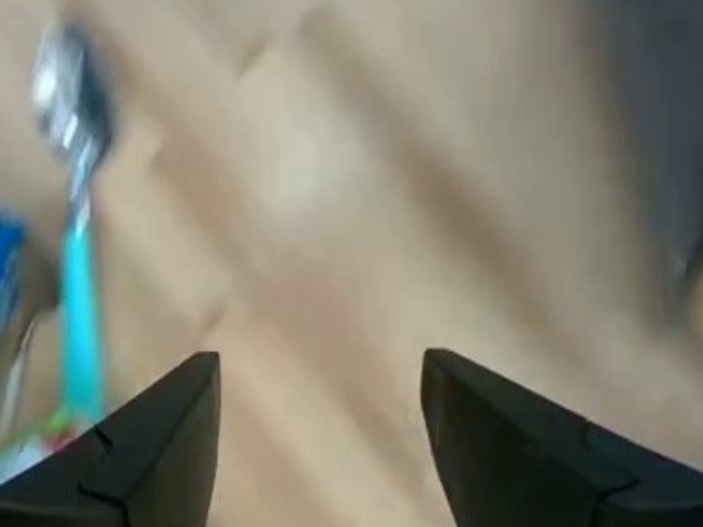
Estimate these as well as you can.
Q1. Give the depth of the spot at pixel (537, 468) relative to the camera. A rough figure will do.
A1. 3 inches

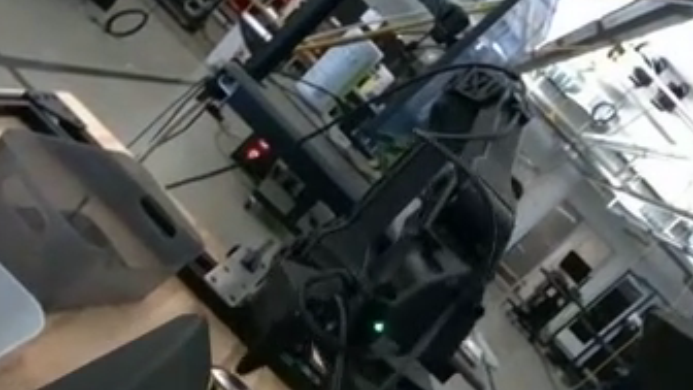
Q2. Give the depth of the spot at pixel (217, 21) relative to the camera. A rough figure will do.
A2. 197 inches

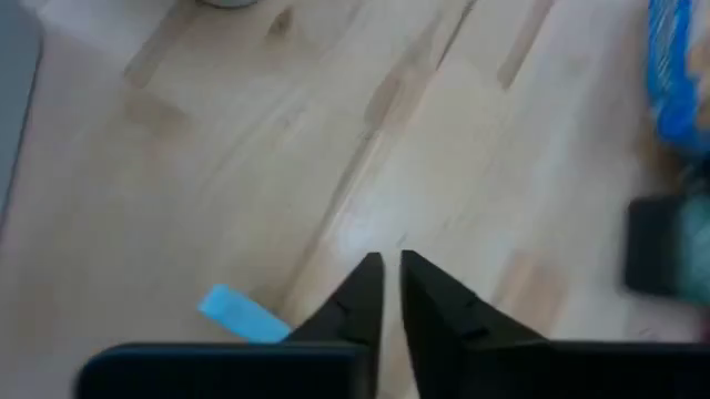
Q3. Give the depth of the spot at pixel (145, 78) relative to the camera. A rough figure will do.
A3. 7 inches

